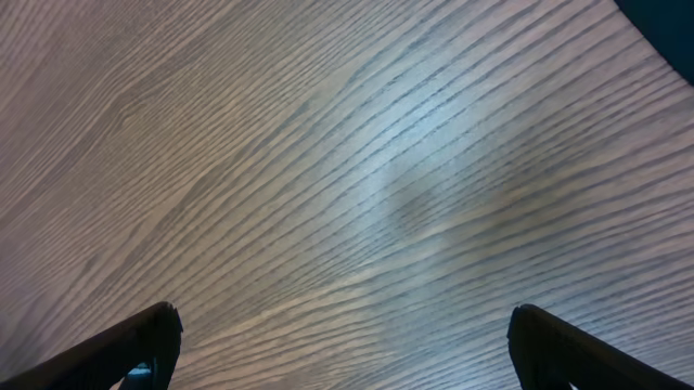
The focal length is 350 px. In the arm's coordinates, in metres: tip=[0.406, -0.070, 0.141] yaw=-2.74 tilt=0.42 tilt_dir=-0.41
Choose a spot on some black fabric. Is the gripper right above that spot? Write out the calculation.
Black fabric: at (662, 17)
Where the gripper would land: (409, 217)
Error right in the picture: about 0.126 m
Error up in the picture: about 0.114 m
Picture right, in the arm's axes = (cos(yaw), sin(yaw)) = (cos(-2.74), sin(-2.74)) = (-0.920, -0.391)
Picture up, in the arm's axes = (-sin(yaw), cos(yaw)) = (0.391, -0.920)
Move = error right * picture right + error up * picture up = 0.126 * (-0.920, -0.391) + 0.114 * (0.391, -0.920) = (-0.071, -0.154) m
New position = tip + move = (0.406, -0.070) + (-0.071, -0.154) = (0.335, -0.224) m
Length of the move = sqrt((-0.071)^2 + (-0.154)^2) = 0.170 m
Lined up (within 0.02 m)? 0.170 >= 0.02, so no
